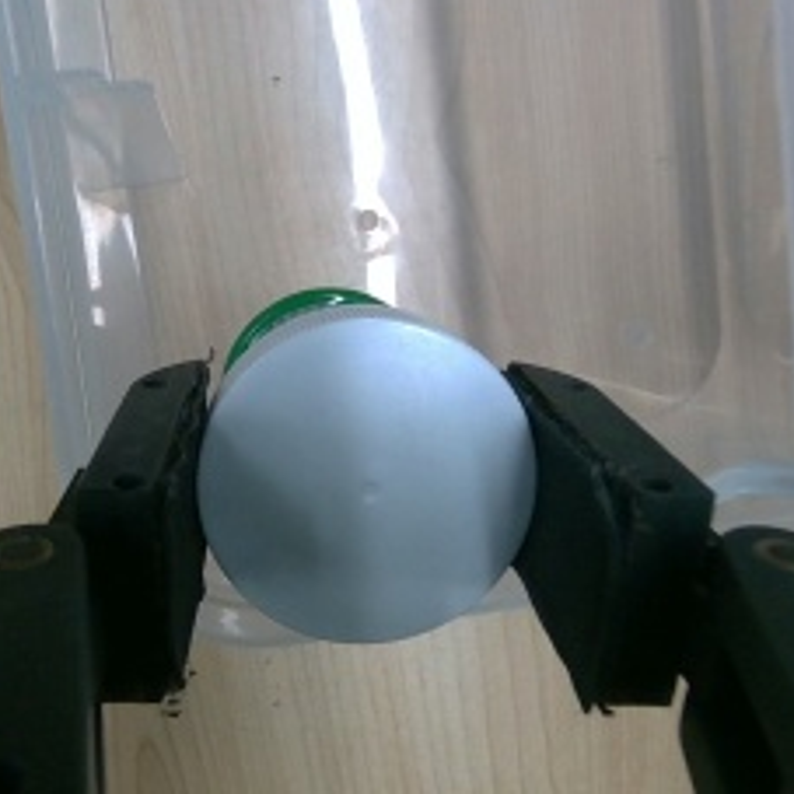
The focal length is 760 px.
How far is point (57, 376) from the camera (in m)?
0.225
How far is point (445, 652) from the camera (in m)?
0.242
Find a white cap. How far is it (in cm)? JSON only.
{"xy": [369, 463], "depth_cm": 8.4}
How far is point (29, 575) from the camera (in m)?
0.066
